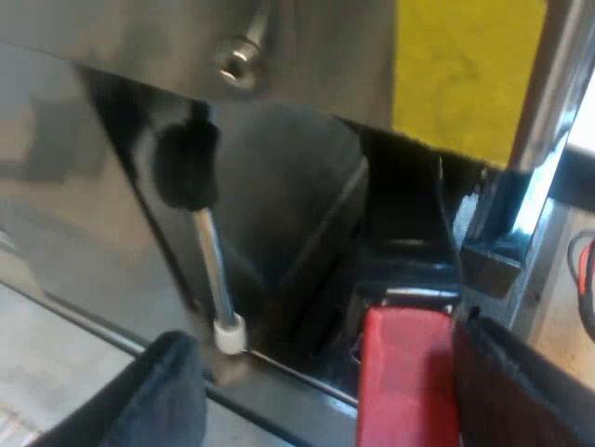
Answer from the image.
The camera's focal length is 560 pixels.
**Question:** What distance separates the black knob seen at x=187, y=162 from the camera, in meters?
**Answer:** 0.181 m

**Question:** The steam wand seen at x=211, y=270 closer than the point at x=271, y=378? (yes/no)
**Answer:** yes

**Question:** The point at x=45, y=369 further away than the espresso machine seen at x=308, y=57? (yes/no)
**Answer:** yes

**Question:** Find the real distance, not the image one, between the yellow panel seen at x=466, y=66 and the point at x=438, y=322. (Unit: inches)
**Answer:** 2.1 in

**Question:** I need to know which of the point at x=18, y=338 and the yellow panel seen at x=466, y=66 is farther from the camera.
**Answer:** the point at x=18, y=338

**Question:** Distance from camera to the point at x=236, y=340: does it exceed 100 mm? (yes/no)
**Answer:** yes

